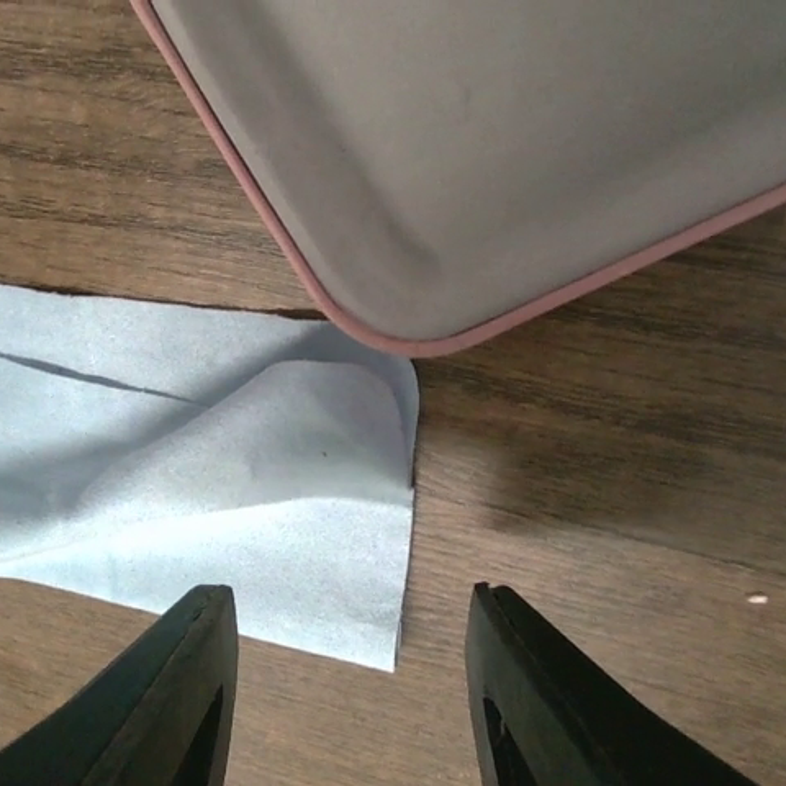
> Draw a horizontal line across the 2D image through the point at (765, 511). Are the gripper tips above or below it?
below
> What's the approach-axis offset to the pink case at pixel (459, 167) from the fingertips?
approximately 1.6 cm
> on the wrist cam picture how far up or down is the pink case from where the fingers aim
6.3 cm up
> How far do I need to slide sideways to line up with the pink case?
1.4 cm to the right
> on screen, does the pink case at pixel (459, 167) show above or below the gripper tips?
above
